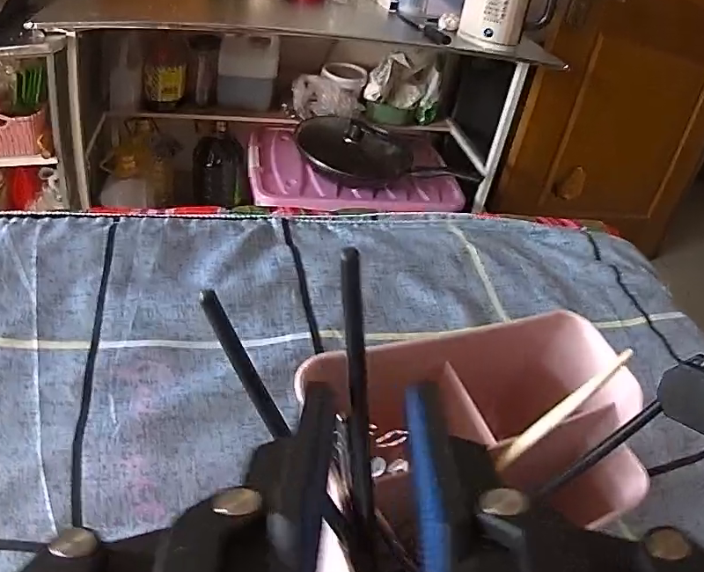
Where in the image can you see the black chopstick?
[353,338]

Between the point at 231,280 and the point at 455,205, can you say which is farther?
the point at 455,205

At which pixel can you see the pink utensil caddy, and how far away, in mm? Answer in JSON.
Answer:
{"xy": [524, 373], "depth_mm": 258}

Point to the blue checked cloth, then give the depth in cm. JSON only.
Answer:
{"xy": [32, 391], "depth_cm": 31.5}

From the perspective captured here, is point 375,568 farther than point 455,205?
No

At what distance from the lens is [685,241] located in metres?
2.102

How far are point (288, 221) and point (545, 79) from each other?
107.4cm

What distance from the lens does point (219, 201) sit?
5.042 feet

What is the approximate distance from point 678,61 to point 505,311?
1.371 meters

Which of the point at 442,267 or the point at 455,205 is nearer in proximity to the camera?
the point at 442,267

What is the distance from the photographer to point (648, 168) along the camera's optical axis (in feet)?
5.151

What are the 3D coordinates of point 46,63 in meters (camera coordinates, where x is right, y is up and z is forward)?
(-0.675, 0.472, 0.973)

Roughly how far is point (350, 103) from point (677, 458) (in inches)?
49.44

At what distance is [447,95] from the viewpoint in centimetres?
150.7

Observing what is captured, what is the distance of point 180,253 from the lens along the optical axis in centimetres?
44.3

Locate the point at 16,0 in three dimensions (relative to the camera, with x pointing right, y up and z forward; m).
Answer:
(-0.749, 0.611, 0.898)

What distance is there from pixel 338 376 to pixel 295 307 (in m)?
0.213

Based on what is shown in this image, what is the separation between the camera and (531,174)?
148.7cm

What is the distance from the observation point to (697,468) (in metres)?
0.344

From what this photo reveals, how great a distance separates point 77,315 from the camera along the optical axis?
373 millimetres
